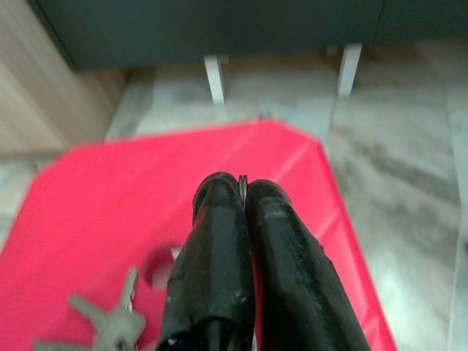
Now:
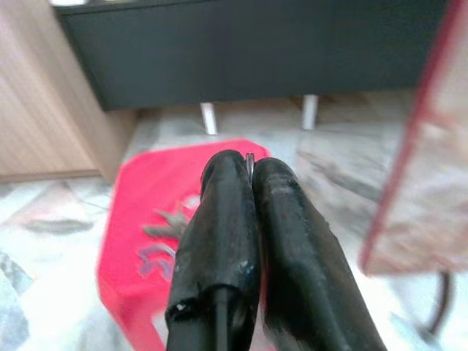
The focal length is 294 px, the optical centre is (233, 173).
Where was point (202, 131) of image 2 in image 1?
[207, 98]
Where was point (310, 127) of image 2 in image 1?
[348, 93]
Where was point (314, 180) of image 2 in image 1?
[354, 166]
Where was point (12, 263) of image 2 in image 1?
out of view
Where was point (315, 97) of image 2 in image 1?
[358, 51]
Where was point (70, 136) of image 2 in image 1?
[22, 106]
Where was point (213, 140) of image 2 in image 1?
[221, 111]
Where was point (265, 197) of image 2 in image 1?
on the gripper
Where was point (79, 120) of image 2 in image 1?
[32, 83]
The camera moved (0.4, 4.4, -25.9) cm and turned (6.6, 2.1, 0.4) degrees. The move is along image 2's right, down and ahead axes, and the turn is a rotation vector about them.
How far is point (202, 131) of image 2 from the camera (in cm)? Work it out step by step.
Same point in image 1: (207, 98)
Lens distortion: small
Without the rotation = (207, 98) rotated by (-6.6, -2.1, -0.4) degrees = (196, 133)
Disparity in x = 196 − 202 = -6 px, too small to triangulate
Depth ≈ 129.4 cm
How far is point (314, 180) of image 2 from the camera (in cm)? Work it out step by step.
Same point in image 1: (354, 166)
Lens distortion: small
Without the rotation = (354, 166) rotated by (-6.6, -2.1, -0.4) degrees = (342, 199)
Disparity in x = 342 − 314 = 28 px
Pixels from centre = 342 − 233 = 109 px
Depth = (focal length × move right − pixels from centre × move ahead) ÷ disparity = (294 × 0.4 − 109 × (-25.9)) ÷ 28 = (117.6 − (-2823.1)) ÷ 28 = 2940.7 ÷ 28 = 105.0 cm
